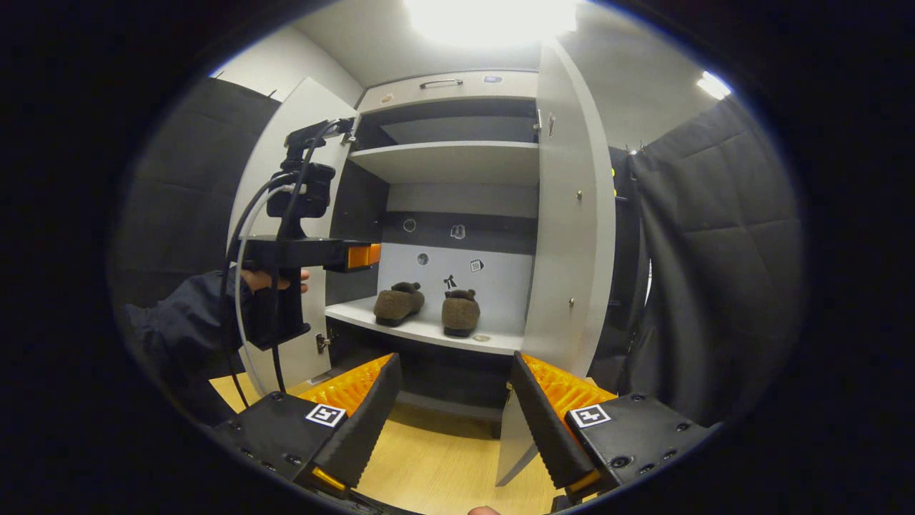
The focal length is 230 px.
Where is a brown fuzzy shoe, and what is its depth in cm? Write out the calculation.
Position in the image: (459, 308)
Edge pixels: (442, 312), (480, 312)
Apparent span = 480 - 442 = 38 px
Physical span ≈ 8.0 cm
Distance from the camera = focal length · physical span / apparent span = 230 · 8.0 / 38 = 48.4 cm
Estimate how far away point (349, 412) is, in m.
0.070
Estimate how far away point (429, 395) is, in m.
0.441
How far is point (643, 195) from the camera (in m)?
0.833
